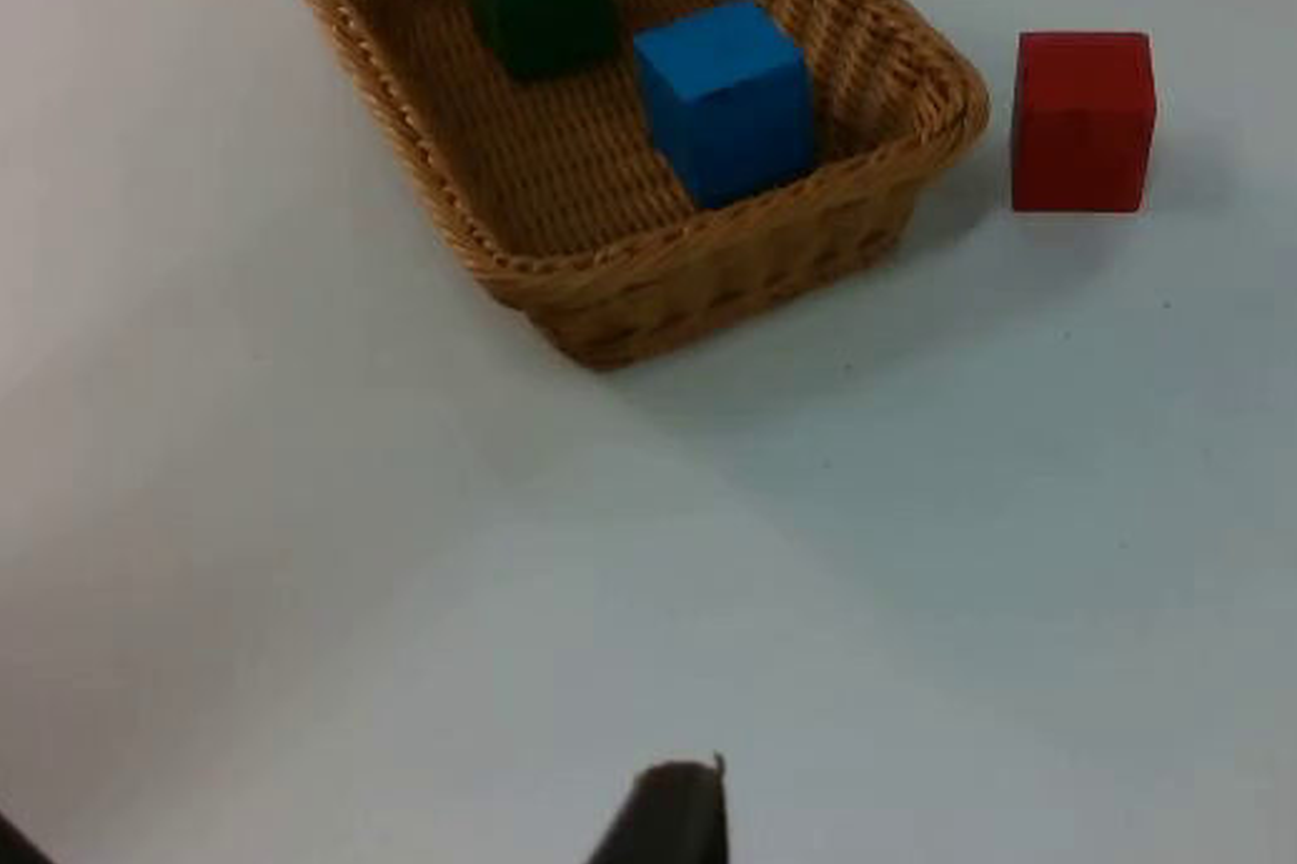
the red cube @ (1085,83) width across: 0.050 metres
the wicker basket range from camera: 0.602 metres
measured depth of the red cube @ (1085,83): 0.562 metres
